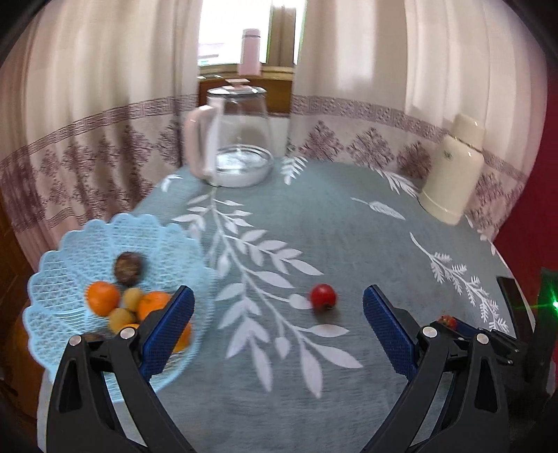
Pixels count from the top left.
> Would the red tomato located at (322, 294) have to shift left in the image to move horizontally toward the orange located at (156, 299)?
yes
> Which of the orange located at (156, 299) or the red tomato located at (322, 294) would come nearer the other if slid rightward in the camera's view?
the orange
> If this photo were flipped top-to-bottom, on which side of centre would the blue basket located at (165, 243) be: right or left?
left
